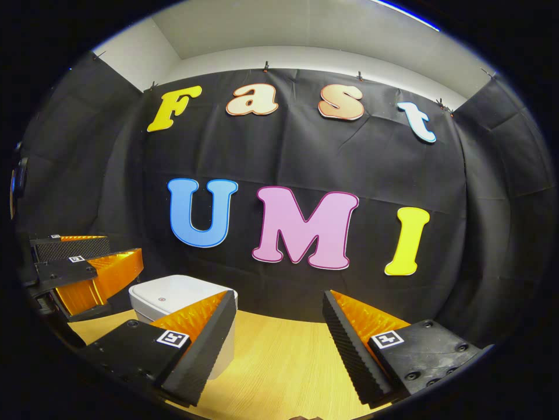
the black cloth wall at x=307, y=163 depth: 653 millimetres.
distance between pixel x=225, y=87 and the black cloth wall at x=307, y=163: 618 millimetres.
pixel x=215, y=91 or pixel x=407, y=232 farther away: Pixel x=215, y=91.
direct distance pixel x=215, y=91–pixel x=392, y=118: 832 millimetres.
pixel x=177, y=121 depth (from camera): 685 millimetres.
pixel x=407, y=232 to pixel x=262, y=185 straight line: 596 millimetres.
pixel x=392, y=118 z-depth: 624 millimetres.
